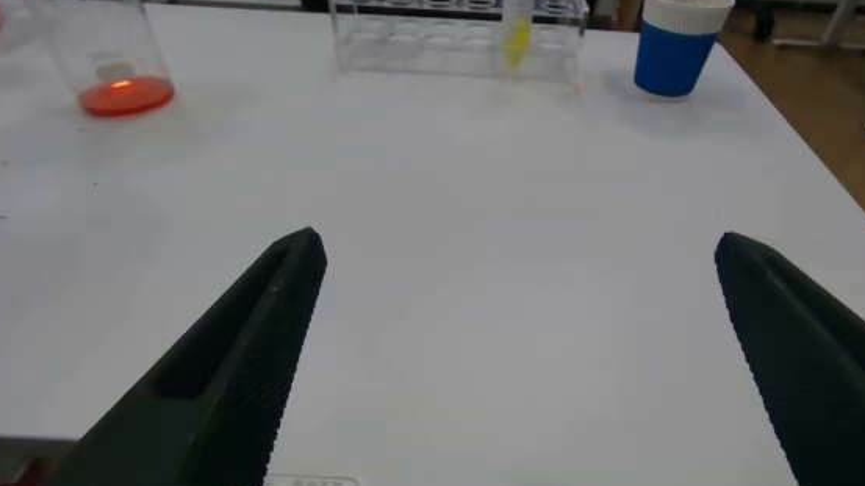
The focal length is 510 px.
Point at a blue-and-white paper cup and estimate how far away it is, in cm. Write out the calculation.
Position in the image: (685, 7)
Opposite edges: (641, 35), (712, 44)
Size in pixels = sqrt((712 - 641)^2 + (44 - 35)^2) = 72 px
True size ≈ 6.3 cm
Distance = focal length * true size / size in pixels = 510 * 6.3 / 72 = 44.6 cm
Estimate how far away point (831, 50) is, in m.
2.686
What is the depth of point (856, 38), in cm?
285.0
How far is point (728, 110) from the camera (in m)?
0.487
